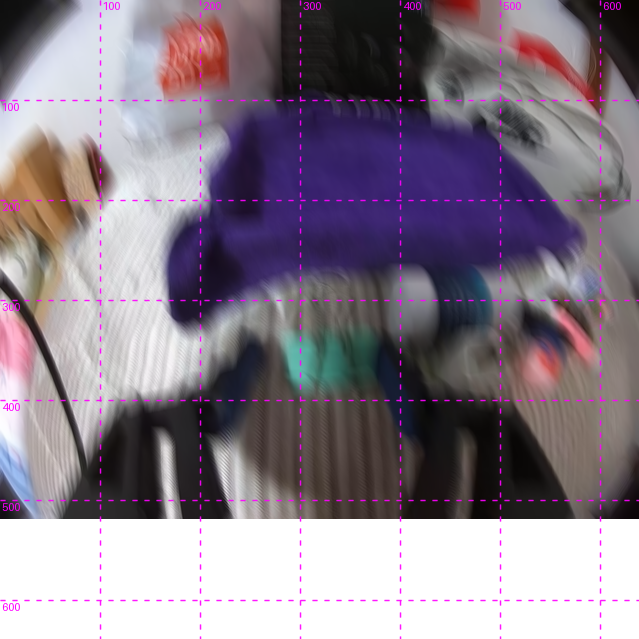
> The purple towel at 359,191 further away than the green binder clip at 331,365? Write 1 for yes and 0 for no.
1
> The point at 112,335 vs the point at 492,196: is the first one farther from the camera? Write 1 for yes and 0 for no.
0
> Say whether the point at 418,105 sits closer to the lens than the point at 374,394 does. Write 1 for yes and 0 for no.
0
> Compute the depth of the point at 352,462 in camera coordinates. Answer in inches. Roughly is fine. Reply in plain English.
The picture puts the point at 352,462 at a depth of 3 in.
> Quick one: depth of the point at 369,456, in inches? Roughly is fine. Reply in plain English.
Looking through the camera, the point at 369,456 is about 4 in away.
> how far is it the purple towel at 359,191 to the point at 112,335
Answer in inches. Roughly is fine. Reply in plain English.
The estimated distance from the point at 112,335 to the purple towel at 359,191 is 9 in.
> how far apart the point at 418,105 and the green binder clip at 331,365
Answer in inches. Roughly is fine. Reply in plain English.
The direct distance between the point at 418,105 and the green binder clip at 331,365 works out to 17 in.
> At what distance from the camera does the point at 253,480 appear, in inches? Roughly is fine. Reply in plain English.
The camera sees the point at 253,480 at a depth of 3 in.
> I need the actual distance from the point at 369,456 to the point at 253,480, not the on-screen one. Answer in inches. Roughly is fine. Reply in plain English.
The direct distance between the point at 369,456 and the point at 253,480 works out to 2 in.
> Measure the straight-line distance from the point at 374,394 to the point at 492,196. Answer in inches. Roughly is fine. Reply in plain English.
The actual distance between the point at 374,394 and the point at 492,196 is close to 9 in.
